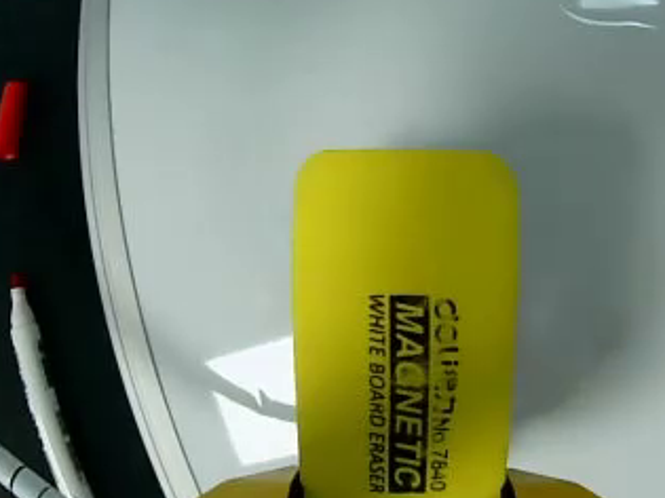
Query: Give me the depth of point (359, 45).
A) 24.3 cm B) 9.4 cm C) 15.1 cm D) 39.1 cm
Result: C
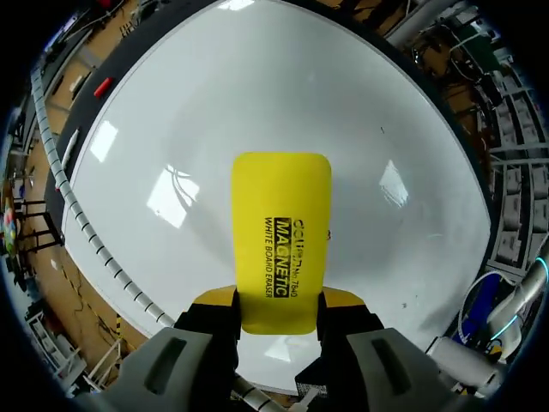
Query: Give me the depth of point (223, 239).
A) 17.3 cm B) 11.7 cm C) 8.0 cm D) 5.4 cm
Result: A
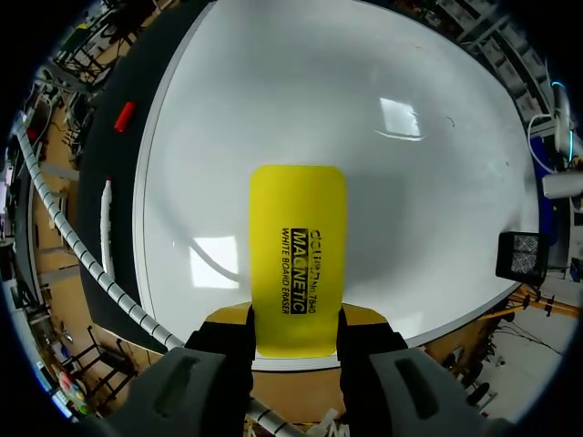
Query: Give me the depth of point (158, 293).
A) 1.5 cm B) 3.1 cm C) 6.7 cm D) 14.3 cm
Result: D
